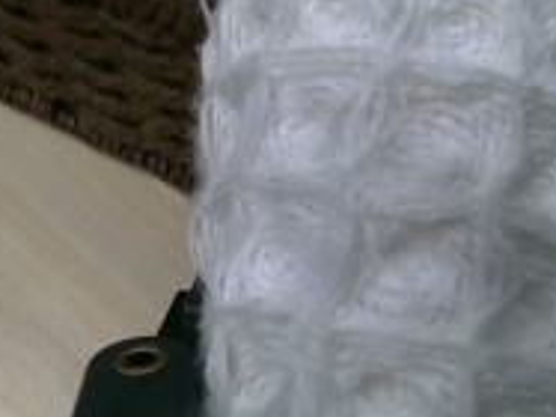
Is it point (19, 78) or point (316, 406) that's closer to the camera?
point (316, 406)
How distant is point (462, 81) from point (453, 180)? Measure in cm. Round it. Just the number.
1
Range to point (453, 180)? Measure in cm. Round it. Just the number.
6
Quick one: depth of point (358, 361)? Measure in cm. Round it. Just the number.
6
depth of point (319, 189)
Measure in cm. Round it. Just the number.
6
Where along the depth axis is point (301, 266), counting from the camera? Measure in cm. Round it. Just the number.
6
